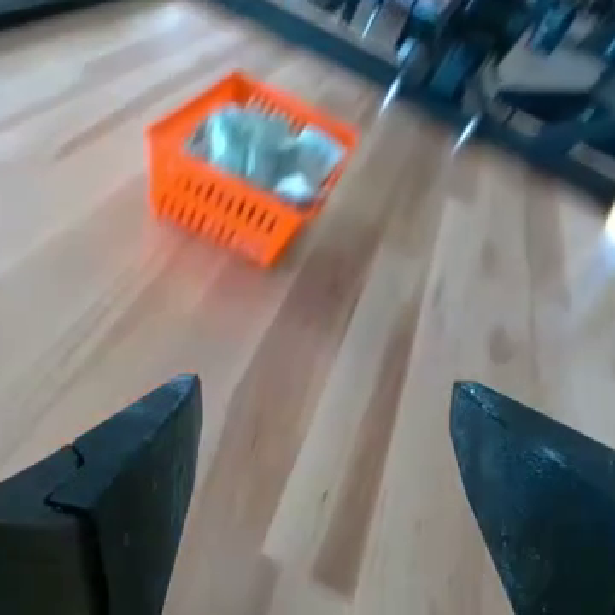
the orange bin at (233, 212) - width (millimetres): 119
depth at the orange bin at (233, 212) (millimetres): 346
